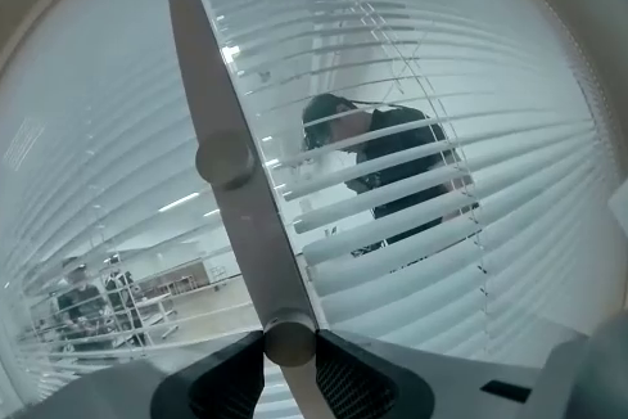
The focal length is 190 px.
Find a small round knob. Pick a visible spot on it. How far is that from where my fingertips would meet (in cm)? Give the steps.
Where the fingertips would meet: pixel (303, 327), depth ≈ 11.0 cm
Small round knob: pixel (289, 338), depth ≈ 9.2 cm
Forward = object depth − fingertip depth = 9.2 − 11.0 = -1.8 cm
Right of the fingertips ≈ -0.8 cm
Down from the fingertips ≈ -0.3 cm
Total distance = √(forward² + right² + down²) = √((-1.8)² + (-0.8)² + (-0.3)²) = 2.0 cm
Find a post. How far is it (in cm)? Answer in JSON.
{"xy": [207, 66], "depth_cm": 11.0}
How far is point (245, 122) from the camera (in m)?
0.115
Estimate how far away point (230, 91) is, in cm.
11.2
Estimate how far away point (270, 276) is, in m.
0.104
